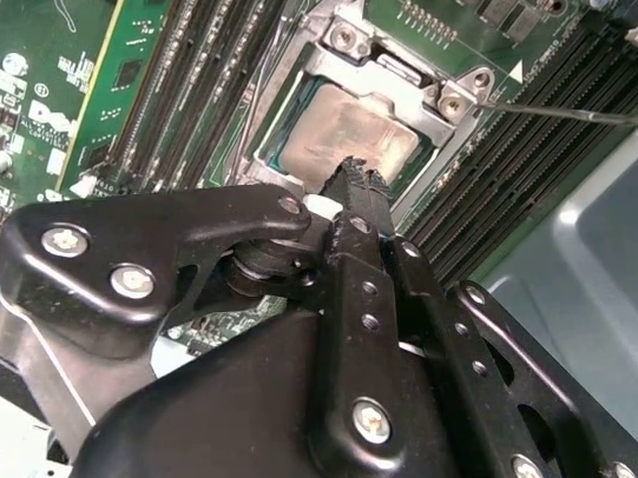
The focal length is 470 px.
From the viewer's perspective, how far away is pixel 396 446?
0.061 metres

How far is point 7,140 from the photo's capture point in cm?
18.6

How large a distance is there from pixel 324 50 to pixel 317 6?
0.014m

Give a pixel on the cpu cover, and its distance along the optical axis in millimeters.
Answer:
[330, 57], 156 millimeters

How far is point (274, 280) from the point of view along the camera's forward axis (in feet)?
0.367

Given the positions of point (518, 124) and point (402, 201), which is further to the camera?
point (402, 201)

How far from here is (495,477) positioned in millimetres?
64

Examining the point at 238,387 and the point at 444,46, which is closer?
the point at 238,387

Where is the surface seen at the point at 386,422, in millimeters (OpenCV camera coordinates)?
(9, 25, 64)

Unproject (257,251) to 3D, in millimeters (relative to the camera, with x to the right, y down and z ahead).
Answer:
(-14, 3, 106)

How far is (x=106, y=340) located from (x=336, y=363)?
0.033m

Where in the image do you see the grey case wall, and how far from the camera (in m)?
[619,269], 0.163 m

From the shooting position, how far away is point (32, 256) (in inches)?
2.53

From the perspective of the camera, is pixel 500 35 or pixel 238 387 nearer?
pixel 238 387

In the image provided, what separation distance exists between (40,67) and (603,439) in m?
0.202

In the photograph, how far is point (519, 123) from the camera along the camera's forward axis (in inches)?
6.85

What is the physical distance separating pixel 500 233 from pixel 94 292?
17.7cm

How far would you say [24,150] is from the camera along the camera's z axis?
0.188 m

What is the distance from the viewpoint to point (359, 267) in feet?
0.322
